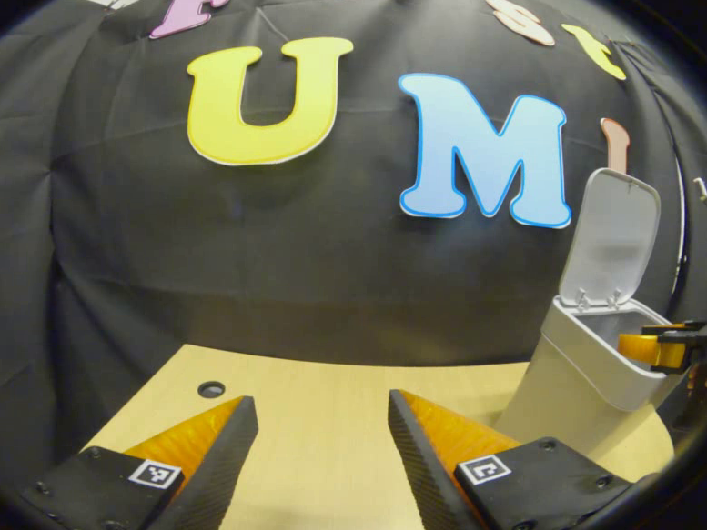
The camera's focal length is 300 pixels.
How far do you reckon the wooden table at (319, 392) is from point (407, 211)? 42.7 cm
I'm checking: point (416, 284) further than 30 cm from the camera? yep
Would you say point (533, 118) is behind point (83, 358), depth-wise, from the camera's view? nope
From the camera, how far is the wooden table at (319, 392)? 52.2 cm
How far is point (207, 145) from me, looking through this camera? 47.1 cm
What's the distance from my viewpoint to point (407, 211)? 51.6 cm
Estimate how far from the lens point (175, 165) is. 48.7 cm
What's the camera's distance to point (487, 235)? 51.9 cm
